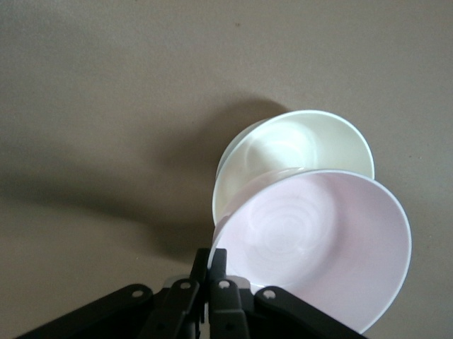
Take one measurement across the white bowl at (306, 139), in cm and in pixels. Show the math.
Real size ≈ 11.4 cm
Edges: (216, 178), (362, 136)
Size in the image = √((362 − 216)² + (178 − 136)²) = 152 px
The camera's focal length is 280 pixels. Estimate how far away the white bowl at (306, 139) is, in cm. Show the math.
Depth = focal length × real size ÷ size in the image = 280 × 11.4 ÷ 152 = 21.0 cm
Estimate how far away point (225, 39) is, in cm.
18.3
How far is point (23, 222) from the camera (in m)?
0.187
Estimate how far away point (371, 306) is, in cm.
16.9
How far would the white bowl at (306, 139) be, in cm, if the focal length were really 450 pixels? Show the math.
Depth = focal length × real size ÷ size in the image = 450 × 11.4 ÷ 152 = 33.8 cm
